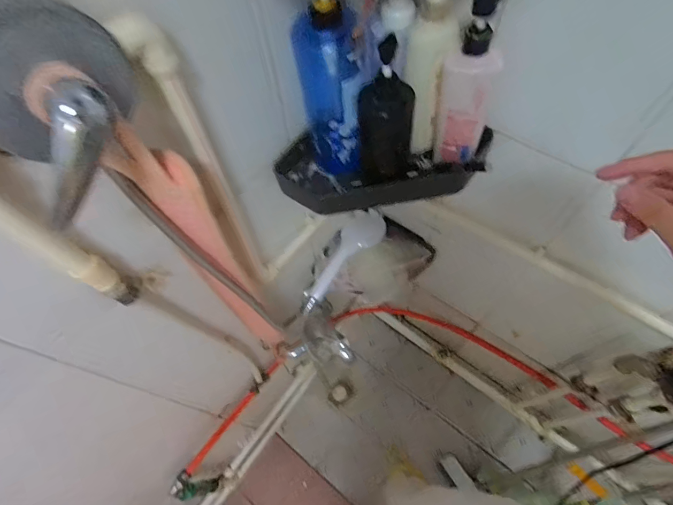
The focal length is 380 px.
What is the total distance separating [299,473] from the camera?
4.077 feet

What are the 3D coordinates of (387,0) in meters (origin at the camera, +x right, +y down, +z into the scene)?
(0.059, -0.293, 0.441)

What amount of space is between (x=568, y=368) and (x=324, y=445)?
789 millimetres

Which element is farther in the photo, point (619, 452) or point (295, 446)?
point (295, 446)

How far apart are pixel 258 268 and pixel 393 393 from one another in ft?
3.072

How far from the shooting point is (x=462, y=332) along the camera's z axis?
1.112m

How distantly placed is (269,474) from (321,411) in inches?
9.87

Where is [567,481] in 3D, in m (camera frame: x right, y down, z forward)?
(0.689, 0.684, 1.130)

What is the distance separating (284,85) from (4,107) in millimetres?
305

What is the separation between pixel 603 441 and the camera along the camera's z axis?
3.423ft

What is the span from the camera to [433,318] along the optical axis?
3.810 ft

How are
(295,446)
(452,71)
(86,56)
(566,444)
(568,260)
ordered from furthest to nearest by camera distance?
(295,446), (566,444), (568,260), (452,71), (86,56)

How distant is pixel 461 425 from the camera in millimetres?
1302

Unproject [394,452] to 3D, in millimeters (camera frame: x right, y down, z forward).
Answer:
(196, 677, 1280)

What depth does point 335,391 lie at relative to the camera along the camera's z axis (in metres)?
1.336

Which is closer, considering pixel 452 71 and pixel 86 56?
pixel 86 56

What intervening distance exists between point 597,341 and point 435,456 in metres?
0.695

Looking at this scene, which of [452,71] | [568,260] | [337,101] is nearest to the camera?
[452,71]

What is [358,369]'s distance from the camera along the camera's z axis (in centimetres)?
138.2

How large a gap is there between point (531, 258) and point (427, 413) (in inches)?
34.05

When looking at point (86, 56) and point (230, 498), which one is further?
point (230, 498)

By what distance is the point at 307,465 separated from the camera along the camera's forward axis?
1.251 meters

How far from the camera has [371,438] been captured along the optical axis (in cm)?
129.4
